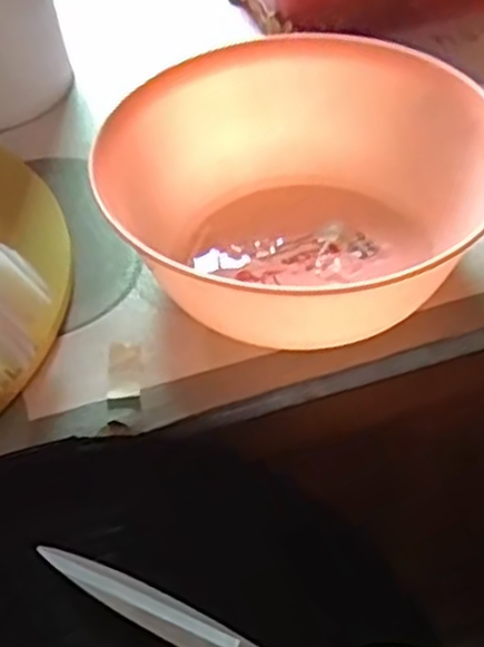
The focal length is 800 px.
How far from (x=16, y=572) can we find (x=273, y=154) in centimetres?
34.3

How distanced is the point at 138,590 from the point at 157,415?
112mm

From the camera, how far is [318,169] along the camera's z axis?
0.597 m

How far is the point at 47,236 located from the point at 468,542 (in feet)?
1.397

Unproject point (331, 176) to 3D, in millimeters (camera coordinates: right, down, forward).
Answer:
(63, -99, 597)

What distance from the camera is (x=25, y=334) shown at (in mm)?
476

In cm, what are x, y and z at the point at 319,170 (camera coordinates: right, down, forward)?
(5.5, -10.3, 59.8)

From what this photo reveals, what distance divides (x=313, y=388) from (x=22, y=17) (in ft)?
1.316

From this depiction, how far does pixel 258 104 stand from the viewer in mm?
587

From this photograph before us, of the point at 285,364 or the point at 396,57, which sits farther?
the point at 396,57

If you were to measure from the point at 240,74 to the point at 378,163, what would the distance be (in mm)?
109

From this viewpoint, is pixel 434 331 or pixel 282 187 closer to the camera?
pixel 434 331

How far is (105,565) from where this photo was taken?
40.6cm

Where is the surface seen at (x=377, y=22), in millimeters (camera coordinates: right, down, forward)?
(119, -253, 763)

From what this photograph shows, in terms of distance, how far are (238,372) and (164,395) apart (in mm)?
49

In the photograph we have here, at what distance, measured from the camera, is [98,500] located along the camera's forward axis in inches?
16.64

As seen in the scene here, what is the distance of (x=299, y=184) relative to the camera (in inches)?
23.70

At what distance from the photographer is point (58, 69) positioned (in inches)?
28.82

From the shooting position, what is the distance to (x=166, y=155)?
1.853 ft

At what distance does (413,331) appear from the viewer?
51.0 cm
